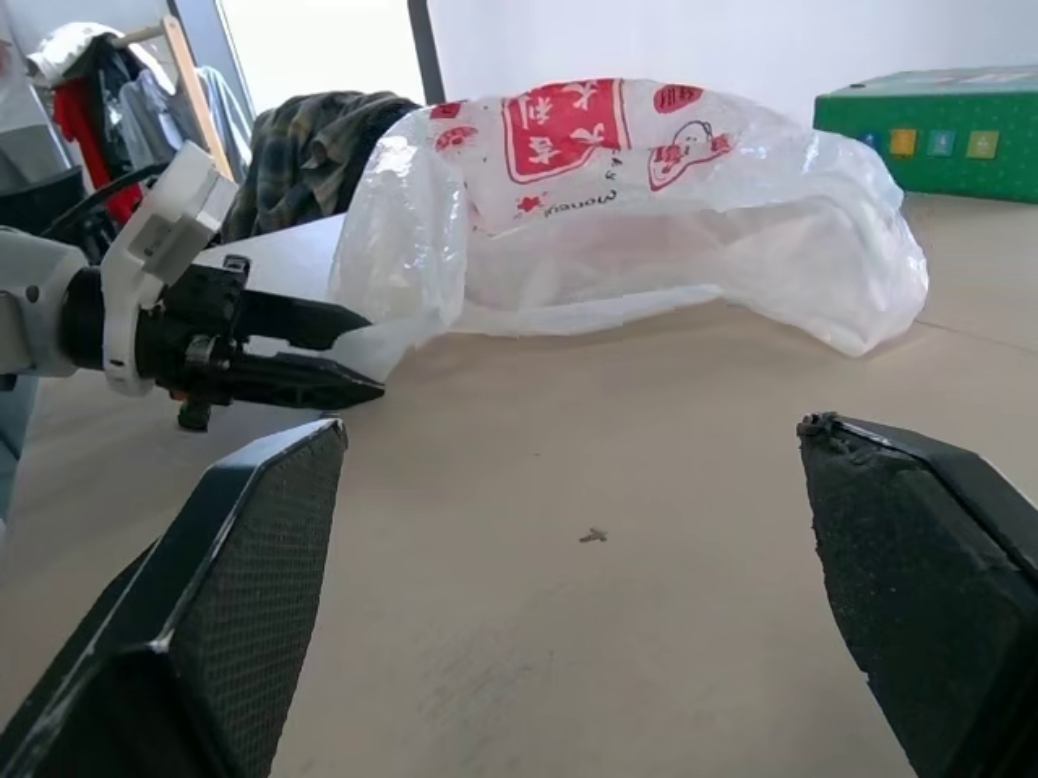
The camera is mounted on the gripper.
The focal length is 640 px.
> Would you mind estimating how wide the red label at <557, 122> is?
1: 13.3 cm
2: 7.3 cm
3: 3.9 cm
2
> How far away does the red label at <557, 122> sit from the point where this was shot?
1: 18.5 cm
2: 38.6 cm
2
